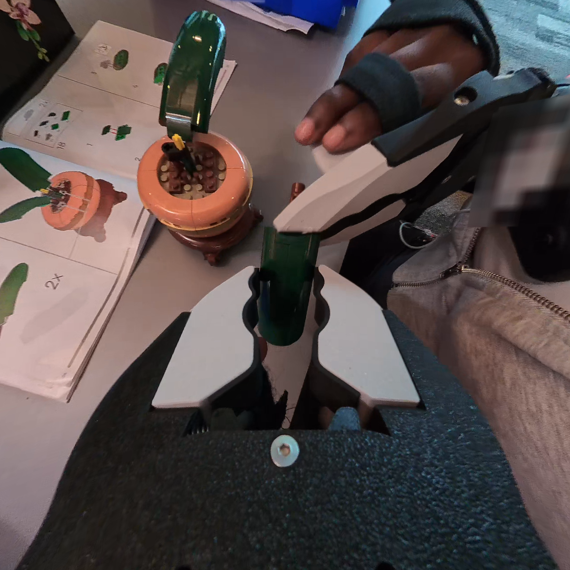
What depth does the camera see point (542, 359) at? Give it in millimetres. Close to 129 mm.
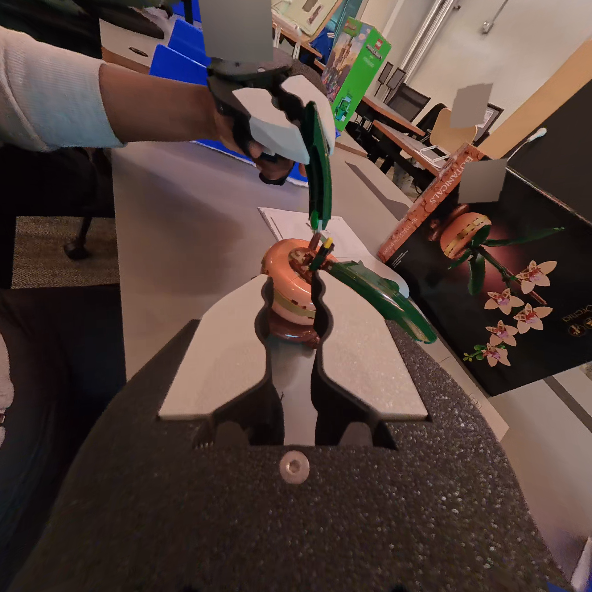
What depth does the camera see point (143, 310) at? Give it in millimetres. Close to 198 mm.
